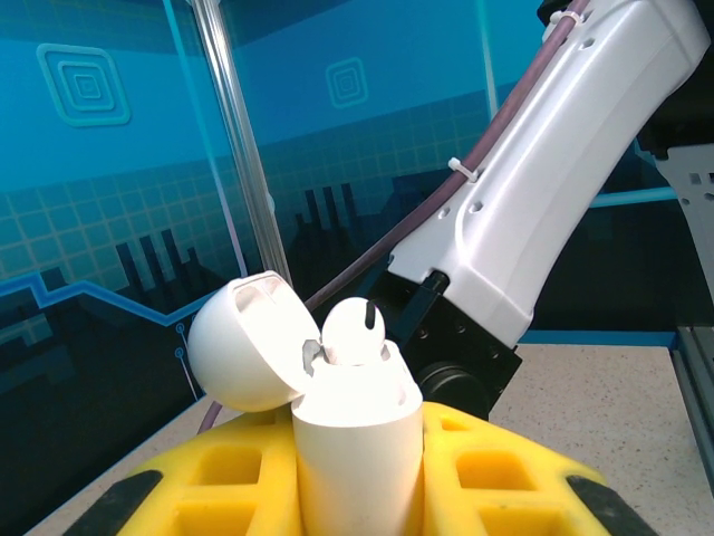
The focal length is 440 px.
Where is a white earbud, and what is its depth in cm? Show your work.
Position in the image: (353, 329)
Edges: (322, 331), (384, 331)
Apparent span = 384 - 322 = 62 px
Actual span ≈ 1.1 cm
Depth = focal length * actual span / apparent span = 440 * 1.1 / 62 = 7.8 cm
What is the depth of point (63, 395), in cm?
59.7
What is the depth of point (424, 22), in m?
0.677
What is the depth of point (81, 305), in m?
0.626
